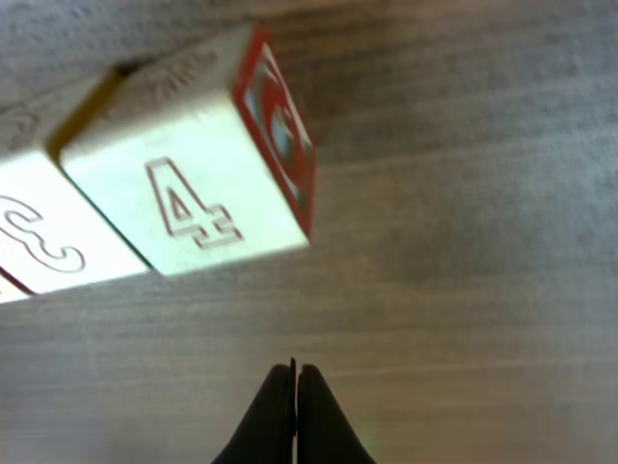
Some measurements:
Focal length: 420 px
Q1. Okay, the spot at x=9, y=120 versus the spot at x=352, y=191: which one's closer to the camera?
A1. The spot at x=9, y=120.

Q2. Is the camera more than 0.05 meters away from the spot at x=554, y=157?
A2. Yes.

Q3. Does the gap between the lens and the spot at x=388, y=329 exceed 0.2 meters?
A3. No.

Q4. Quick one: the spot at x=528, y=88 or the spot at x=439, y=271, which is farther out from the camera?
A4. The spot at x=439, y=271.

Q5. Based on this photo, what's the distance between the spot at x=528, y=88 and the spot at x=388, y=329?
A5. 0.085 meters.

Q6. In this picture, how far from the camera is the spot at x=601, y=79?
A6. 0.078 meters.

